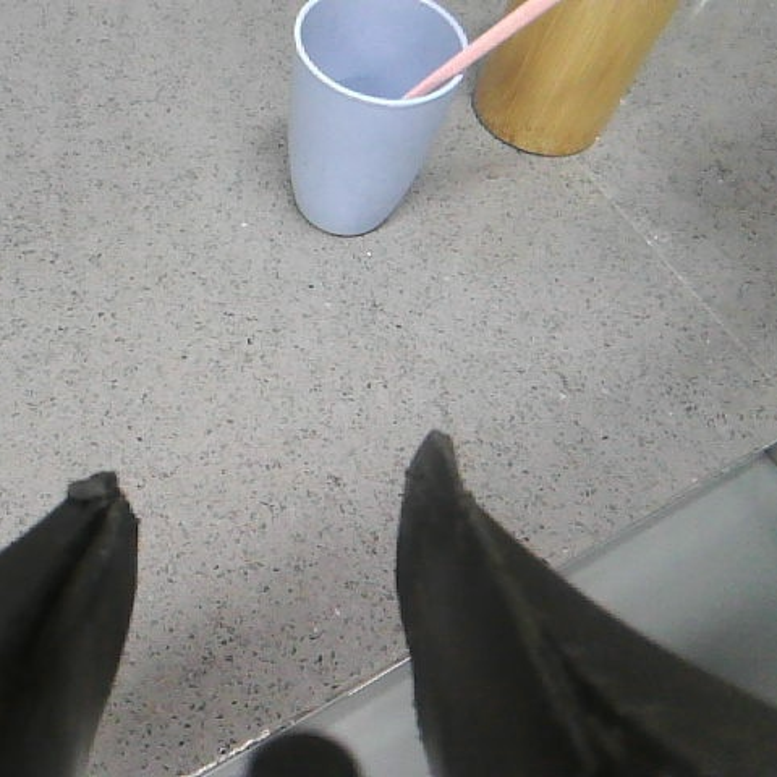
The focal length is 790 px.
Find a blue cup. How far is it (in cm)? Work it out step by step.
Location: (360, 138)
Edges: (291, 111), (443, 121)
Size in pixels = √((443 - 291)² + (121 - 111)²) = 152 px
Physical size ≈ 6.9 cm
Depth = focal length × physical size / size in pixels = 790 × 6.9 / 152 = 35.9 cm
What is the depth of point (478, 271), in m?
0.427
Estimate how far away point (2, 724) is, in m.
0.073
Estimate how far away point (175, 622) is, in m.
0.320
